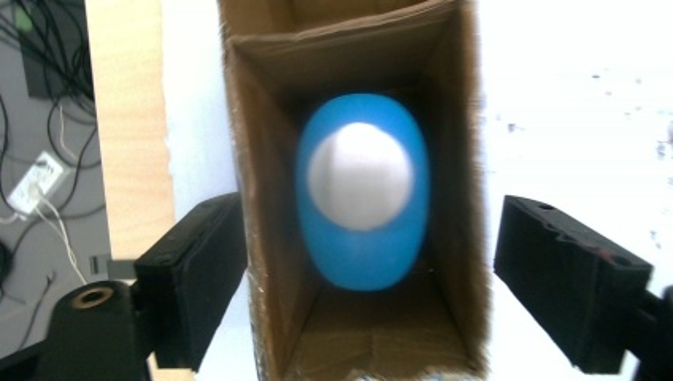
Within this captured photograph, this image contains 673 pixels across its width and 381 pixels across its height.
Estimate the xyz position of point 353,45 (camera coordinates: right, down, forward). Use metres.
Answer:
(0.007, -0.064, 0.152)

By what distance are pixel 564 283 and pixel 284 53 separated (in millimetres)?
133

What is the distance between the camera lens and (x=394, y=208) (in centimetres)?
11.2

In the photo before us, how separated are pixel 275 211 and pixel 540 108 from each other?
24.0 centimetres

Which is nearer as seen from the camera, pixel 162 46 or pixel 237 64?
pixel 237 64

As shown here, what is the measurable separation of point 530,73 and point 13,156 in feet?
4.530

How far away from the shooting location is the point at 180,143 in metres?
0.319

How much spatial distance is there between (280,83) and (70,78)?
42.83 inches

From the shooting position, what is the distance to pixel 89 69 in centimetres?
98.4

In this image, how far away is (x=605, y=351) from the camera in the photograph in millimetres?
68

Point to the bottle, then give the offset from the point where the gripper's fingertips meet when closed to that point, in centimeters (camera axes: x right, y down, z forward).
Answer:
(361, 238), offset (-0.1, 1.0, 1.0)

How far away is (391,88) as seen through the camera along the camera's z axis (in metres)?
0.262

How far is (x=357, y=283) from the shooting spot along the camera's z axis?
5.38 inches

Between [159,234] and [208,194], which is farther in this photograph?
[159,234]

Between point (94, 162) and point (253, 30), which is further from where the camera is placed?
point (94, 162)

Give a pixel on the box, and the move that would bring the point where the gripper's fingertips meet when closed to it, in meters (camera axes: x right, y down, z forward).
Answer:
[270,197], offset (-0.042, -0.004, 0.054)

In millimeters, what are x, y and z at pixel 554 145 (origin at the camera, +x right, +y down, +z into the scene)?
(180, -38, 283)

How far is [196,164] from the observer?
0.318 m

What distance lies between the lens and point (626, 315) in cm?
6.5
